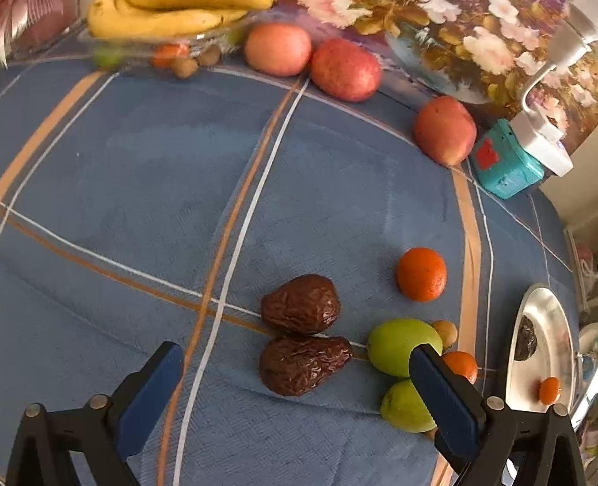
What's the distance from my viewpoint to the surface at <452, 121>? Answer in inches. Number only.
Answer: 9
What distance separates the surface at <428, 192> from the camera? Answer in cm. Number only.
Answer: 24
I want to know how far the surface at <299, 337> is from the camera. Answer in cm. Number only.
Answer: 14
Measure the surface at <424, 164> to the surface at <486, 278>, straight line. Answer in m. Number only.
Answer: 0.13
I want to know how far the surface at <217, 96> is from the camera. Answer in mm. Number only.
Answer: 216
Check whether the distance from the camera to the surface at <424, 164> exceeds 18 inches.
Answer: No
